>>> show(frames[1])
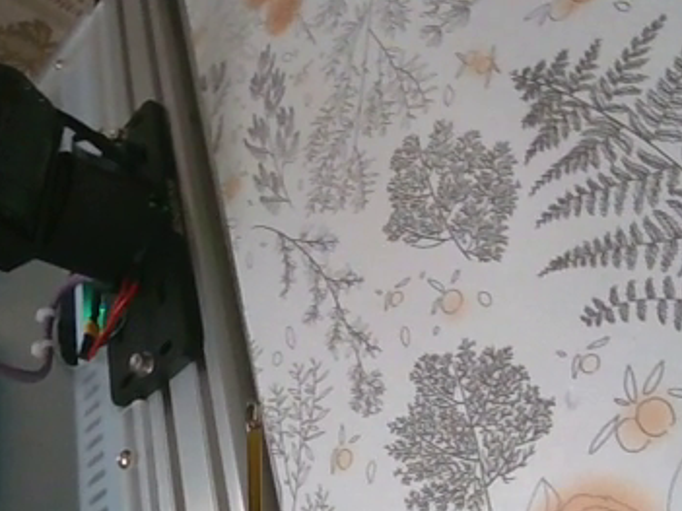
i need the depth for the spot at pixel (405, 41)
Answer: 13.6 inches.
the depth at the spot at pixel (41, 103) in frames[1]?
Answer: 14.5 inches.
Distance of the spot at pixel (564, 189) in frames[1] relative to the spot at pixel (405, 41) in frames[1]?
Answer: 4.7 inches.
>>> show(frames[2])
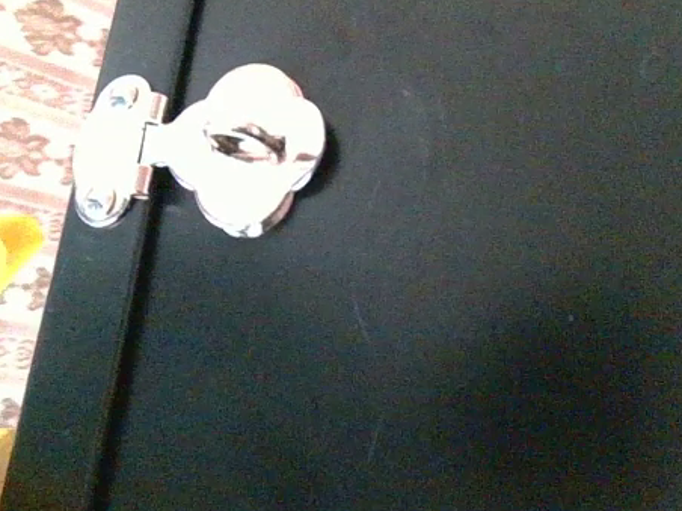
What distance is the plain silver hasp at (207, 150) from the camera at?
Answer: 2.9 inches.
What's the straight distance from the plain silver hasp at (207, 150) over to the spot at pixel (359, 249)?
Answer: 0.9 inches.
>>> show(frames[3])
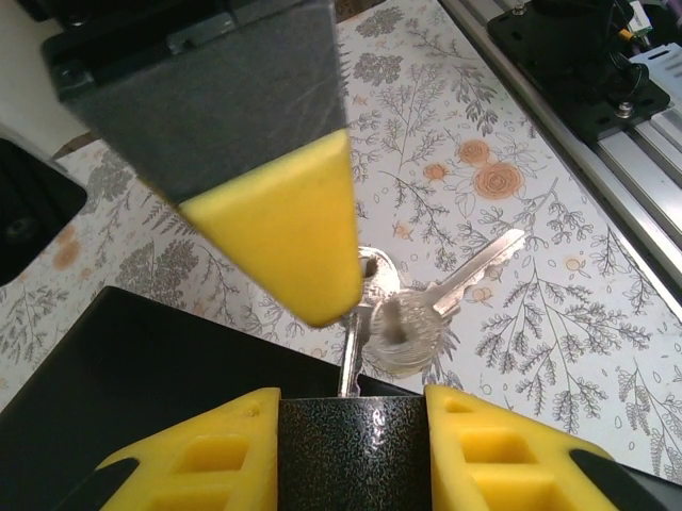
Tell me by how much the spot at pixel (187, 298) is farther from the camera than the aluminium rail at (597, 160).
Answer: 2.7 inches.
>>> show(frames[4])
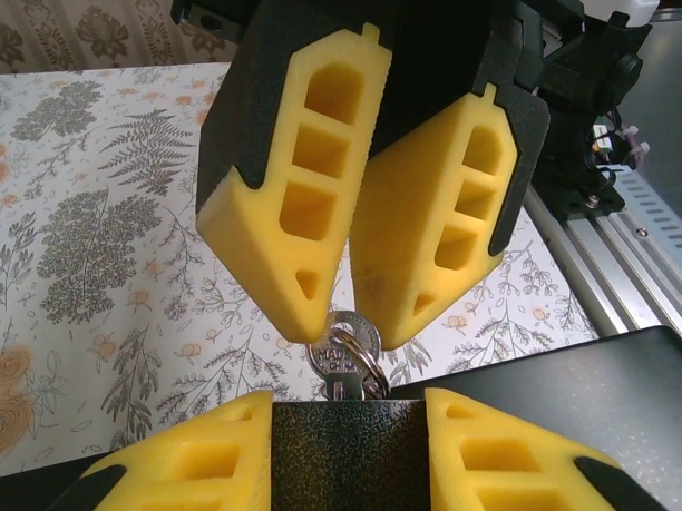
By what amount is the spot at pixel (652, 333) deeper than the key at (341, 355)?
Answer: 1.2 inches.
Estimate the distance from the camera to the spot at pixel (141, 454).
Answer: 2.6 inches.
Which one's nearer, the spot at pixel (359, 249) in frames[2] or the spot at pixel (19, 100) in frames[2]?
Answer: The spot at pixel (359, 249) in frames[2].
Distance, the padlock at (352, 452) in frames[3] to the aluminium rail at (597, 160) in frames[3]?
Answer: 13.7 inches.
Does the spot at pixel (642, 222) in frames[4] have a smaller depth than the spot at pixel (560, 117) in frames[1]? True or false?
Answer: False.
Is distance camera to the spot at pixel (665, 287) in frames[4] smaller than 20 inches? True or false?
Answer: True.
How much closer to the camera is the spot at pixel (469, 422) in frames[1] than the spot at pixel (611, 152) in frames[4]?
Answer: 8.9 inches.
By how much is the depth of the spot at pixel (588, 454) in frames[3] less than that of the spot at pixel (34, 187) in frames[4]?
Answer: 14.5 inches.
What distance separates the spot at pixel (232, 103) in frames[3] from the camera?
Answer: 3.2 inches.
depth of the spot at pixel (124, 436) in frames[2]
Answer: 3.0 inches.
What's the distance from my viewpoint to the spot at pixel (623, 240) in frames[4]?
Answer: 15.5 inches.
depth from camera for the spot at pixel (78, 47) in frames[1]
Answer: 24.8 inches.
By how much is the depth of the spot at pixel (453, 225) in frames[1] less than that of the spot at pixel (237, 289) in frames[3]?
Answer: 3.9 inches.
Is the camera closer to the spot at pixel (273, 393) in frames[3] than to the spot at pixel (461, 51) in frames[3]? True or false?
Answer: True.
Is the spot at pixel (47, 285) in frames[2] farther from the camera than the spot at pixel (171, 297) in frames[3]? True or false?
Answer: True.
